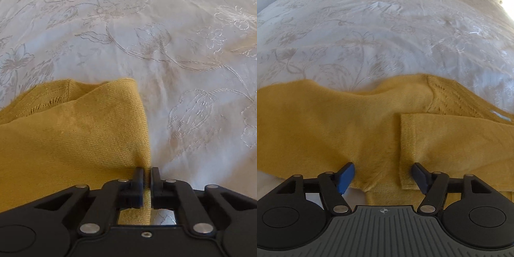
Q: Quick one: how much further out is the sweater near [42, 155] than the spot at [211, 228] in cm? Just the number.
A: 11.4
Q: Compute the depth of the bedspread near [223, 62] in camera coordinates. (Unit: cm) Just the number.
A: 17.0
Q: Is the spot at [184, 6] in front of the spot at [49, 183], as seen from the camera? Return a boolean.
A: false
Q: Of the spot at [235, 78] and the spot at [92, 71], which sits deeper in the scene?
A: spot at [92, 71]
Q: Tell me the distance between the bedspread near [223, 62] and the sweater near [42, 155]. (Unit: cm) Just the number.
A: 20.0
Q: Length of the straight line joining the spot at [92, 71] and the spot at [184, 153] in cm? Just the number.
A: 12.7
